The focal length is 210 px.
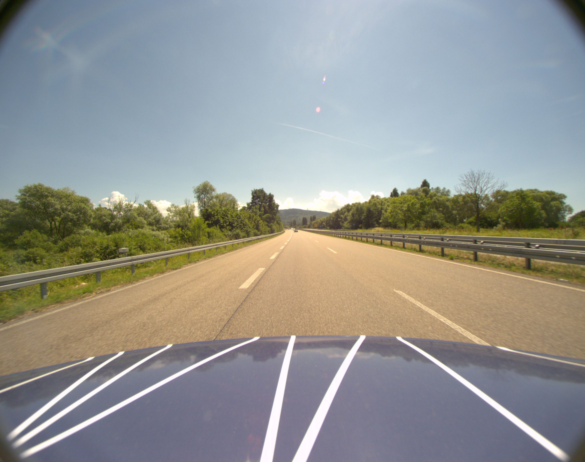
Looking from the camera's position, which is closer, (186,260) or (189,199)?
(186,260)

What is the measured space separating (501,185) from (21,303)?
1699 inches

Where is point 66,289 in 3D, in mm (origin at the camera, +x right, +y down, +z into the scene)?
(-7858, 1941, 7110)

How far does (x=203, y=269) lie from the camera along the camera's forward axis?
9.71 metres

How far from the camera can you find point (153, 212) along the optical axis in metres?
46.4

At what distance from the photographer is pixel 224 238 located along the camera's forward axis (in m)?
25.6

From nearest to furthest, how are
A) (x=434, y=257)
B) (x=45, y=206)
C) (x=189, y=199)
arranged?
1. (x=434, y=257)
2. (x=45, y=206)
3. (x=189, y=199)

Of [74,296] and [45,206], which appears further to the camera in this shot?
[45,206]

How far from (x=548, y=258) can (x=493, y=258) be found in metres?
2.90

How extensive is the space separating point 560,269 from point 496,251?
1.50 meters

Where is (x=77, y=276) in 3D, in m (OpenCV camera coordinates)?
(-6.17, 1.24, 5.87)

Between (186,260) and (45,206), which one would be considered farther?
(45,206)

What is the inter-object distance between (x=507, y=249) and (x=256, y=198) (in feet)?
185

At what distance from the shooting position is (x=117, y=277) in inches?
349

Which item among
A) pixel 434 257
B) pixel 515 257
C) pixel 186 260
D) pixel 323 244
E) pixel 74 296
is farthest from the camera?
pixel 323 244

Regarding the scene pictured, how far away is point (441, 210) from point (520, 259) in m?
84.7

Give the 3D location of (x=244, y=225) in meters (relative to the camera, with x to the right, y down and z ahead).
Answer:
(-7.81, -1.18, 32.65)

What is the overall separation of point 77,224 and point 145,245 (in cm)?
4199

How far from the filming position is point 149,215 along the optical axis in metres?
45.7

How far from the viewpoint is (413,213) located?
4948 centimetres

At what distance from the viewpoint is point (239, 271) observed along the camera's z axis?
887 cm

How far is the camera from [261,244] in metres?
25.1

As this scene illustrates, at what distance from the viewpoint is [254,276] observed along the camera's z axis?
24.9 feet
